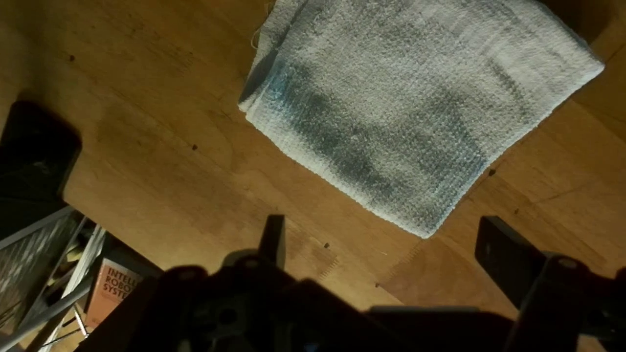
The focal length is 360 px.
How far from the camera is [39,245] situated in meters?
1.322

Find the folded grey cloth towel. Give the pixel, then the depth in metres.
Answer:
[411,98], 0.270 metres

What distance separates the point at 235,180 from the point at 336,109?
129 mm

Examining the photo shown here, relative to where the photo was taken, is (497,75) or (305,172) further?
(305,172)

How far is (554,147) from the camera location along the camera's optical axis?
0.288 meters

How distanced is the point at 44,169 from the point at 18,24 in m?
0.139

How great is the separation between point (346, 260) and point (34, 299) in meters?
1.809

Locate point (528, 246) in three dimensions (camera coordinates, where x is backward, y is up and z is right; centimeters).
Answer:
(-12.8, -2.4, 7.6)

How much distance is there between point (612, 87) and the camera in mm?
266

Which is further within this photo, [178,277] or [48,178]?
[48,178]

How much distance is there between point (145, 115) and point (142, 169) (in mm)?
59

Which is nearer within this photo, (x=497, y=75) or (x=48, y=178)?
(x=497, y=75)

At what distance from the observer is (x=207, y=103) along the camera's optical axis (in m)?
0.330

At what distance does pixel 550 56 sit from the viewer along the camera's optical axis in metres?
0.233

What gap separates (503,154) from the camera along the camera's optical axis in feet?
0.974

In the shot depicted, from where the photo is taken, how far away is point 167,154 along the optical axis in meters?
0.357

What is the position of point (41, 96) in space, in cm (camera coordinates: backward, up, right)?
(-35.7, 8.2, -27.1)

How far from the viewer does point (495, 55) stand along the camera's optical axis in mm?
244
